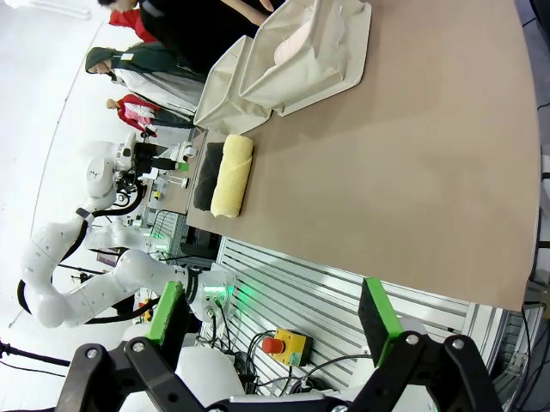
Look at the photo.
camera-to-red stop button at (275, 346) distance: 65 centimetres
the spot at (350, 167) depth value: 49 centimetres
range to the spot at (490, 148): 29 centimetres
